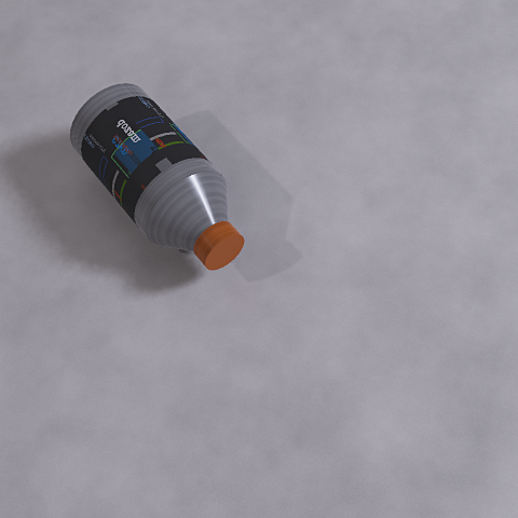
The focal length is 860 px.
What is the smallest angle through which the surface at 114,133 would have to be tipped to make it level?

Approximately 19°

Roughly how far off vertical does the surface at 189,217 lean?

Approximately 51°

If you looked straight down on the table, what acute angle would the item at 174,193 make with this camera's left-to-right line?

Approximately 53°

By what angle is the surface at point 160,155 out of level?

Approximately 4°

